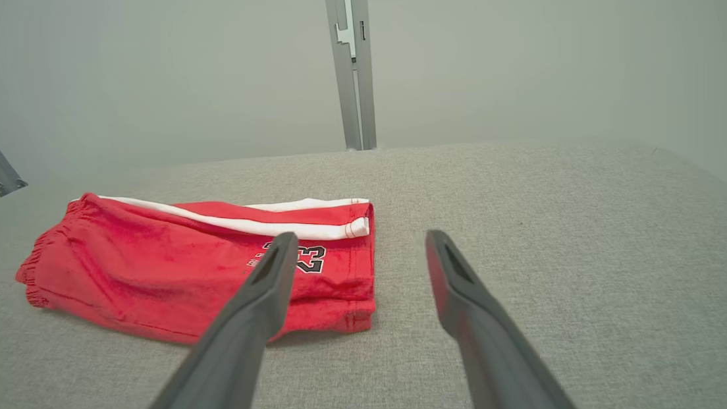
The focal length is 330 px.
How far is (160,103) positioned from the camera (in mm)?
741

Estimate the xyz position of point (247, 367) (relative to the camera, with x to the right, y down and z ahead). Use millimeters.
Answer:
(-25, 35, 67)

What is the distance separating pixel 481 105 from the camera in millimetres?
717

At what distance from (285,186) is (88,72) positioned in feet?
2.212

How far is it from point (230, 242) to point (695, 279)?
365 mm

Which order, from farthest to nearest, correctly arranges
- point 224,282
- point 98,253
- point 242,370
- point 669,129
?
1. point 669,129
2. point 98,253
3. point 224,282
4. point 242,370

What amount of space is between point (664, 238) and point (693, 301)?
6.9 centimetres

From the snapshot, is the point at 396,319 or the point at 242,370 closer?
the point at 242,370

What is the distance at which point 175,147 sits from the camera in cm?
80.4

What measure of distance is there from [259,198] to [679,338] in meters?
0.373

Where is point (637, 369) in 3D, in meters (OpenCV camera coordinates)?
(0.164, 0.099, 0.192)

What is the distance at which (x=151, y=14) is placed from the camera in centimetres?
63.9

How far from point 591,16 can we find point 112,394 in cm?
86.4

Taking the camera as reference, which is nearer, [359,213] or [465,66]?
[359,213]

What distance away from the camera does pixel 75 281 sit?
23.4 cm

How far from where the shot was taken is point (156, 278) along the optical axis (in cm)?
22.9

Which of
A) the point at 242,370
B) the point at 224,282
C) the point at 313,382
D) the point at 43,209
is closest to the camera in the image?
the point at 242,370

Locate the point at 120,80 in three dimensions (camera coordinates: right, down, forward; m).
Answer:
(-0.551, -0.284, 0.713)

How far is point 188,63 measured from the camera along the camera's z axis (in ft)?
2.266

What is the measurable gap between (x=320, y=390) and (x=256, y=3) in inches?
27.02

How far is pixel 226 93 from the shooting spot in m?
0.724

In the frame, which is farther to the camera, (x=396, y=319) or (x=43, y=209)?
(x=43, y=209)

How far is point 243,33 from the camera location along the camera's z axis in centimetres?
65.6
